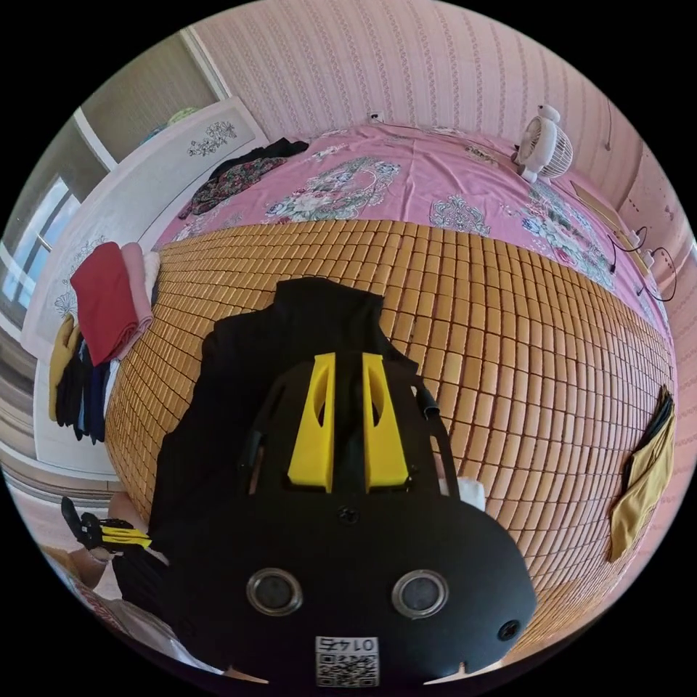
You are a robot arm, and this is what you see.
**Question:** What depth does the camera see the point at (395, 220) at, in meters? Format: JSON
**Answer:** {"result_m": 0.34}

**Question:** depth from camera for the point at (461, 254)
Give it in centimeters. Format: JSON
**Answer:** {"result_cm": 28}

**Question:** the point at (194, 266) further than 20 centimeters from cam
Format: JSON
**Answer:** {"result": true}

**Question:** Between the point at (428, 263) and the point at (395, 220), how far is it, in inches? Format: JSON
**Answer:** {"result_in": 5}

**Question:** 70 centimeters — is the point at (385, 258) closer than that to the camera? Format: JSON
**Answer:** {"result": true}

